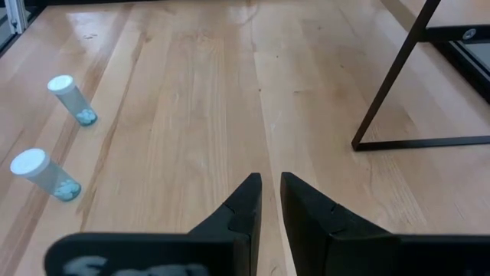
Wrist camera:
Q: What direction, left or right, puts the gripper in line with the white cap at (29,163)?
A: Left.
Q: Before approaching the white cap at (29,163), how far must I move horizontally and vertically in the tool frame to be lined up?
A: Left by 19.6 cm and down by 3.7 cm.
